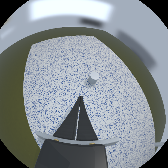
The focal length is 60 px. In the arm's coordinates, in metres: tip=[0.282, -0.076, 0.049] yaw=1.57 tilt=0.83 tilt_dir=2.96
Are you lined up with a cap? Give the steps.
Cap: at (93, 78)
Going straight down, the gripper lands at: (78, 101)
Offset right in the picture ≈ 0.039 m
Offset up in the picture ≈ 0.067 m
Picture right, in the arm's axes = (cos(yaw), sin(yaw)) = (cos(1.57), sin(1.57)) = (0.001, 1.000)
Picture up, in the arm's axes = (-sin(yaw), cos(yaw)) = (-1.000, 0.001)
Move = offset right × picture right + offset up × picture up = 0.039 × (0.001, 1.000) + 0.067 × (-1.000, 0.001) = (-0.067, 0.039) m
Goal = tip + move = (0.282, -0.076) + (-0.067, 0.039) = (0.215, -0.037) m
Length of the move = √((-0.067)² + 0.039²) = 0.078 m
Lined up (within 0.02 m)? 0.078 ≥ 0.02, so no
